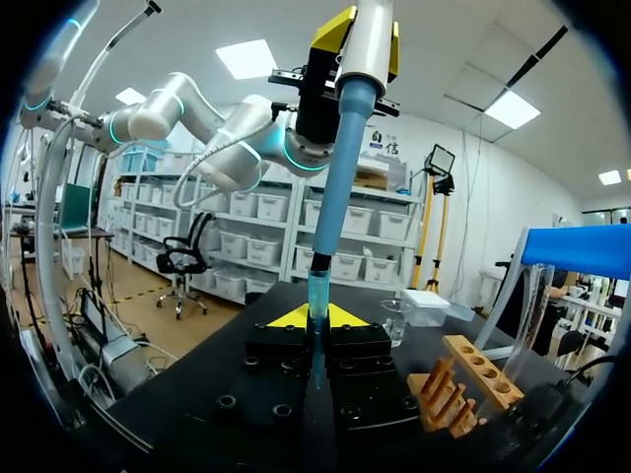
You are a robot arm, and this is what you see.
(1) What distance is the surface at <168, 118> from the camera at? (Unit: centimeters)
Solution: 34.4
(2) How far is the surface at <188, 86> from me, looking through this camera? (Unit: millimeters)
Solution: 361
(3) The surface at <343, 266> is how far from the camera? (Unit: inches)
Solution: 70.5
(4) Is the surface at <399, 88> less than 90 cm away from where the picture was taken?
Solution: no
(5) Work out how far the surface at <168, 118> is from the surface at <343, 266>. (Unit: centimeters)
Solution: 165.9
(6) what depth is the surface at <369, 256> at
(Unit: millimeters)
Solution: 1791
